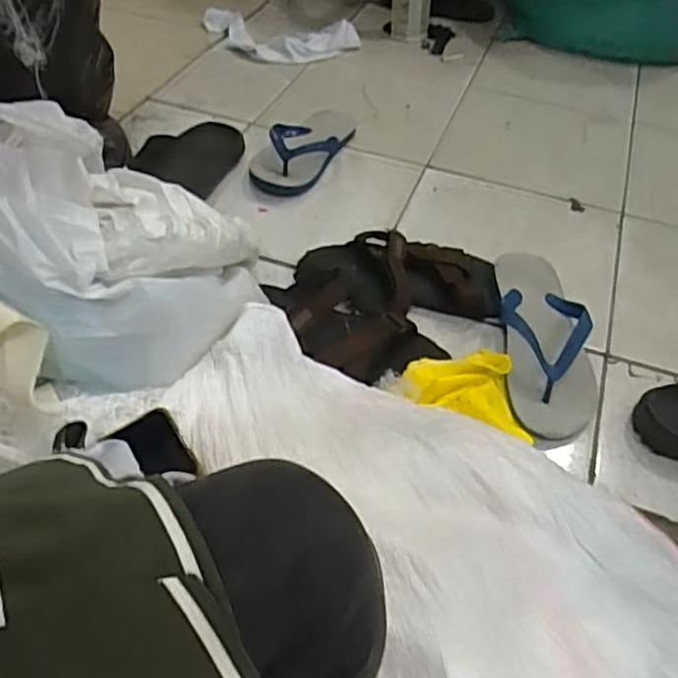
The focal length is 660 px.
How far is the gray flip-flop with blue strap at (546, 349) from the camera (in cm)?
74.8
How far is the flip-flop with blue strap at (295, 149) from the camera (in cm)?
100.1
